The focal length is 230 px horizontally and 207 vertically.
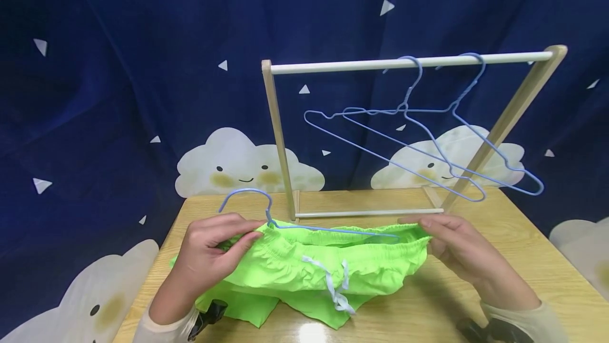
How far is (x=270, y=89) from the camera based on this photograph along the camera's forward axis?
35.4 centimetres

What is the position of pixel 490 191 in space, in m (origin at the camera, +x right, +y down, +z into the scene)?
(0.592, 0.072, 0.717)

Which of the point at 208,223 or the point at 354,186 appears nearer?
the point at 208,223

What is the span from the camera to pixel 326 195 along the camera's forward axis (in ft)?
2.386

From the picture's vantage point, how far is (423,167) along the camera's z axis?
25.70 inches

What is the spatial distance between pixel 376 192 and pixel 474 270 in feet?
1.347

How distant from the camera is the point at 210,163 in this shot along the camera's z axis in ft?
2.144

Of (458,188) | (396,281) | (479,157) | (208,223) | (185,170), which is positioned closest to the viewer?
(208,223)

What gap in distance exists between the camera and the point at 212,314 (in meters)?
0.346

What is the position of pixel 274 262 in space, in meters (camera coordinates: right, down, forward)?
(-0.040, 0.147, 0.333)

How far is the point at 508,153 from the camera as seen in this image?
1.992 ft

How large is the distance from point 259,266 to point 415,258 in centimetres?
23.8

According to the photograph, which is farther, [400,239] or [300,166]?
[300,166]

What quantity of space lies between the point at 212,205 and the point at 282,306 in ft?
1.227

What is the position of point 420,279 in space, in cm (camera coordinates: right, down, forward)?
(26.7, 26.9, 51.1)

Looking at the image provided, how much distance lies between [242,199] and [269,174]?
144 millimetres

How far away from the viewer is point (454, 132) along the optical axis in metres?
0.573

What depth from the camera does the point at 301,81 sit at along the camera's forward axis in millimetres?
475

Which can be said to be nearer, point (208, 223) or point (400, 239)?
point (208, 223)

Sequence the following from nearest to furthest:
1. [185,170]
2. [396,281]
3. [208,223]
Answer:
[208,223] → [396,281] → [185,170]

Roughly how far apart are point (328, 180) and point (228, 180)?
1.003 feet

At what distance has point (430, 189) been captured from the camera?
27.81 inches

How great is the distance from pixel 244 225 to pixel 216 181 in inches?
17.29
